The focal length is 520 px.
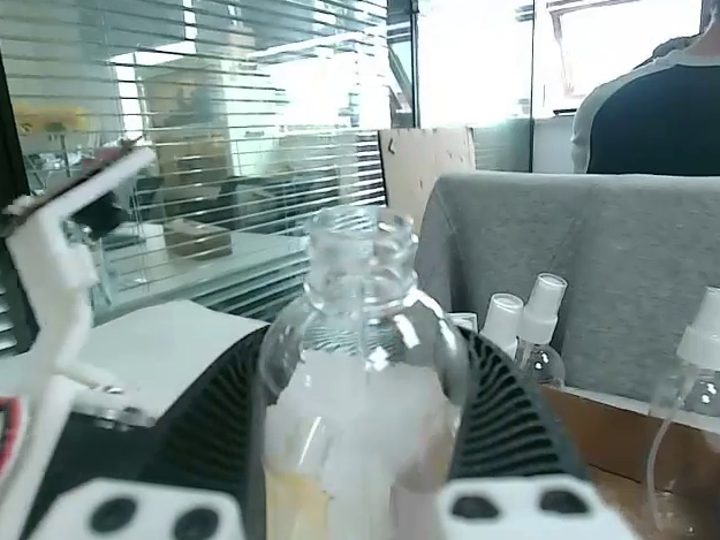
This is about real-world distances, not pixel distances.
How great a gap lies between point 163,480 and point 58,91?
2.625 feet

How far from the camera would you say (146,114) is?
2.745 feet

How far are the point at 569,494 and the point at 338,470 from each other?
44 millimetres

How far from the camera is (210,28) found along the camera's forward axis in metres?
0.896

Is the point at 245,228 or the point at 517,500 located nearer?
the point at 517,500

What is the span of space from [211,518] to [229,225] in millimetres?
950

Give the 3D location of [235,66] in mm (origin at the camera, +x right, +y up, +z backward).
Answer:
(-225, 369, -947)

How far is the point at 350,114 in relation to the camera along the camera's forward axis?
3.927 feet

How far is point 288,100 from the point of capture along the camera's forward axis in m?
1.051

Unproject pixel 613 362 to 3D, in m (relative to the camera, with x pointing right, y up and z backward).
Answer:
(0.219, -0.080, -0.447)

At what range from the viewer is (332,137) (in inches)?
45.80

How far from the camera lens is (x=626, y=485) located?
361 millimetres

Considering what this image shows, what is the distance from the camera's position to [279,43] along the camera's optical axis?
1.012 meters

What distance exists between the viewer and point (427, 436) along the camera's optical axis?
0.349ft

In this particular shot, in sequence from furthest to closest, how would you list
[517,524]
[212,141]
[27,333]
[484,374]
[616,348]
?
1. [212,141]
2. [27,333]
3. [616,348]
4. [484,374]
5. [517,524]

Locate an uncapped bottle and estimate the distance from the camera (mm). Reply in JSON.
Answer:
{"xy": [361, 340], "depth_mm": 103}

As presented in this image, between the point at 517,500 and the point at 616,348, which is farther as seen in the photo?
the point at 616,348

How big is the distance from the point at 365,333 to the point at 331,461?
2.6 centimetres
